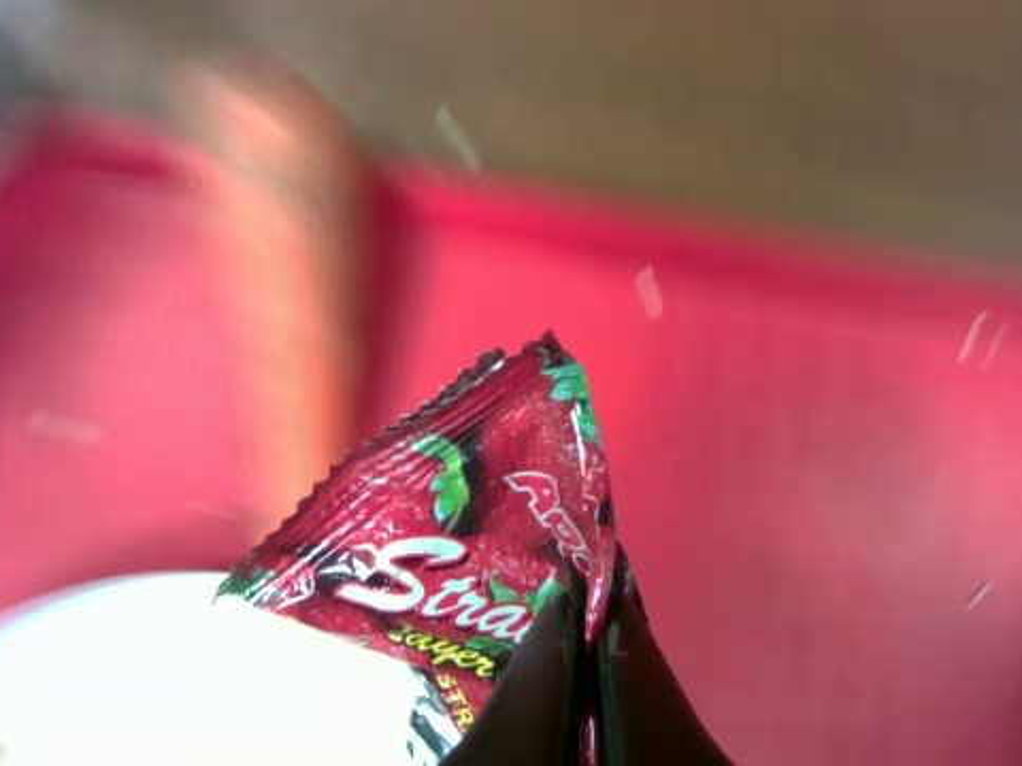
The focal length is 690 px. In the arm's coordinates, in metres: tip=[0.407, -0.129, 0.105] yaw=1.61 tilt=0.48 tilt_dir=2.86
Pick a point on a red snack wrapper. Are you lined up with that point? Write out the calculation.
Red snack wrapper: at (471, 530)
Going straight down, the gripper lands at: (530, 492)
Error right in the picture ≈ -0.017 m
Error up in the picture ≈ 0.012 m (as if seen from straight overhead; perspective puts the point's pixel below the landing spot)
Picture right, in the arm's axes = (cos(yaw), sin(yaw)) = (cos(1.61), sin(1.61)) = (-0.039, 0.999)
Picture up, in the arm's axes = (-sin(yaw), cos(yaw)) = (-0.999, -0.039)
Move = error right × picture right + error up × picture up = -0.017 × (-0.039, 0.999) + 0.012 × (-0.999, -0.039) = (-0.011, -0.017) m
Goal = tip + move = (0.407, -0.129) + (-0.011, -0.017) = (0.396, -0.146) m
Length of the move = √((-0.011)² + (-0.017)²) = 0.02025 m
Lined up (within 0.02 m)? 0.02025 ≥ 0.02, so no
